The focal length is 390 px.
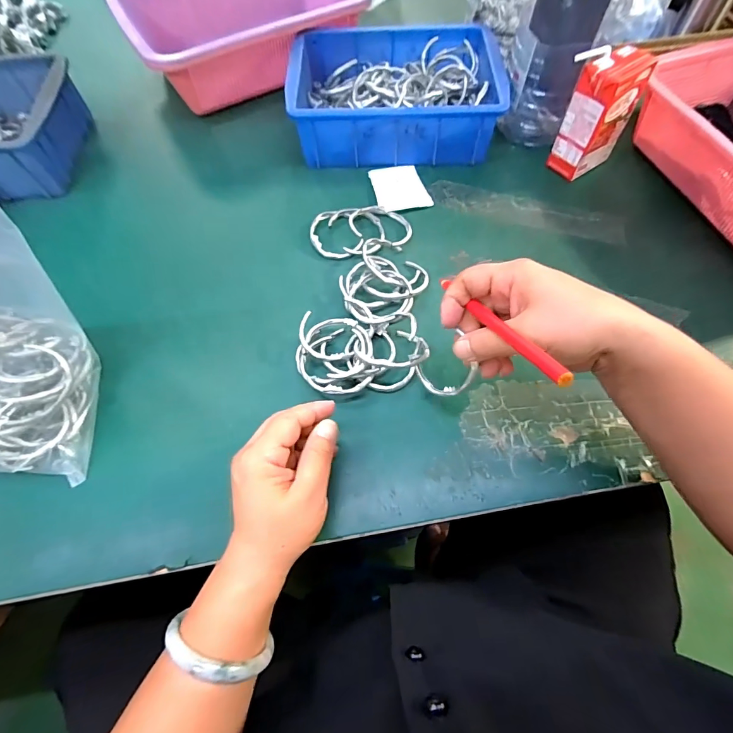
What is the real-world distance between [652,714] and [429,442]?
0.648 ft

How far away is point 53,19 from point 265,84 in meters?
0.430

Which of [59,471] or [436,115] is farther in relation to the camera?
[436,115]

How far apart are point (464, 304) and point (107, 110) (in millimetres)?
599

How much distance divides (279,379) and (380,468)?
0.122 m

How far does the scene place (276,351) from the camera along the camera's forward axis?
0.376m

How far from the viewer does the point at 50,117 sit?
457mm

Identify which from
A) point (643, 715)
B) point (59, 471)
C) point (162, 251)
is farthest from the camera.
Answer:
point (162, 251)

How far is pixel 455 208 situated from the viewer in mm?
449

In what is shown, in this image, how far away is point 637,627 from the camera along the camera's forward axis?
374mm

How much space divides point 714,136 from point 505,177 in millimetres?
194

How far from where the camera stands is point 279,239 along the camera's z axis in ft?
1.432

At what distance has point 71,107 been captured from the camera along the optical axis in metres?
0.497

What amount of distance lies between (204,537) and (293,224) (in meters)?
0.327

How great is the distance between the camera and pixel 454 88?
46.2 cm

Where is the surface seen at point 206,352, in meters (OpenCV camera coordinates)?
(-0.151, -0.013, 0.377)

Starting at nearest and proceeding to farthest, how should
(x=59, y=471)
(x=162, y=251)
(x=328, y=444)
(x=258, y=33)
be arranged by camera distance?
(x=328, y=444), (x=59, y=471), (x=162, y=251), (x=258, y=33)

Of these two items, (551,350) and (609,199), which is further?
(609,199)

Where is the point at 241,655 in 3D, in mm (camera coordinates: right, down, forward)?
(-76, 176, 241)

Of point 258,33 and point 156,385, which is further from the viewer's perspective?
point 258,33

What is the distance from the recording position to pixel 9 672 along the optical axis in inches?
33.27

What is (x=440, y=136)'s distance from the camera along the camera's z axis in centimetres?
44.9

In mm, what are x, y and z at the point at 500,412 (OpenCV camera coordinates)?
(116, 40, 339)
